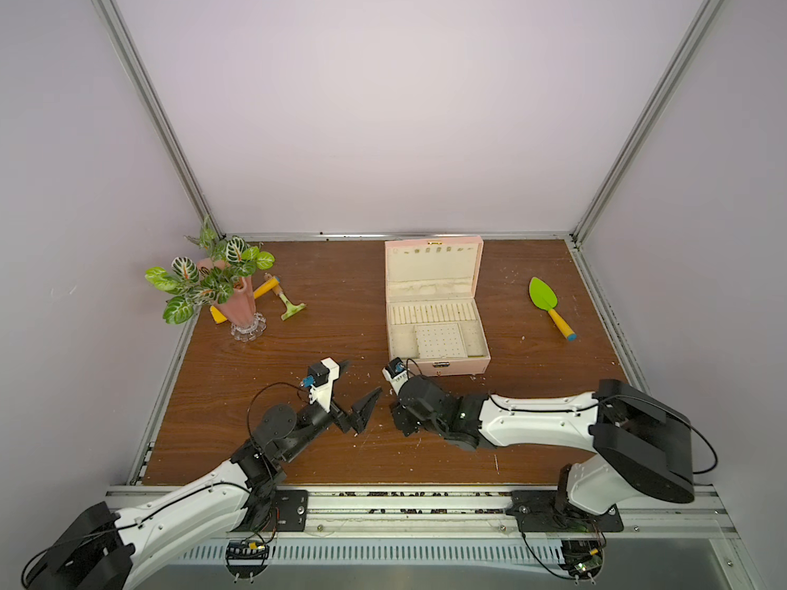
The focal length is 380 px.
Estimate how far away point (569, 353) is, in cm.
97.8
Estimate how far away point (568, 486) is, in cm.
64.7
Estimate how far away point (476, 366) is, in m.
0.904
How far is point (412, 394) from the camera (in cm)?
64.8
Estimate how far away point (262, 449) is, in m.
0.582
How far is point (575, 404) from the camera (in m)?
0.496
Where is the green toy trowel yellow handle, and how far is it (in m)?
(542, 295), 1.091 m
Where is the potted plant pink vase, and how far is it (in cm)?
(222, 278), 87.4 cm
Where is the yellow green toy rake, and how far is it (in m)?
(291, 309), 1.056 m
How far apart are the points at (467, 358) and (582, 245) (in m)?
0.674
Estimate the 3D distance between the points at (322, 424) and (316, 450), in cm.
18.7
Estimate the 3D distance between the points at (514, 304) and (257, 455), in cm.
76.0
